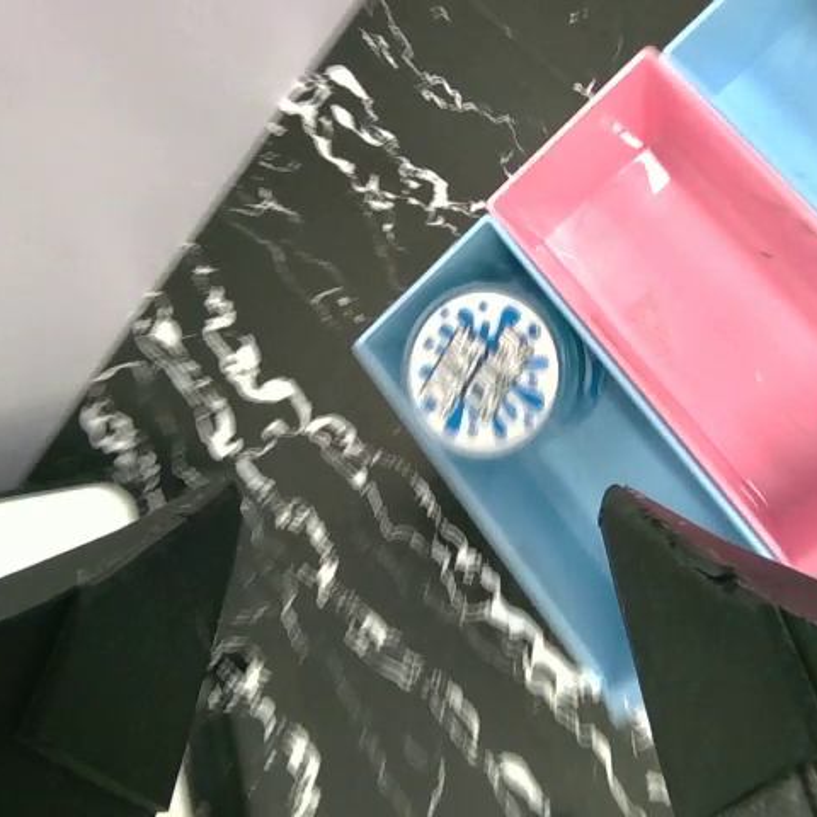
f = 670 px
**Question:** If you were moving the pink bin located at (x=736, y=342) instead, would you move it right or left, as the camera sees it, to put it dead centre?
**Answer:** Left

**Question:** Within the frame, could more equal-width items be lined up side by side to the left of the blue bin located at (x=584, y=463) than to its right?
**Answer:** Yes

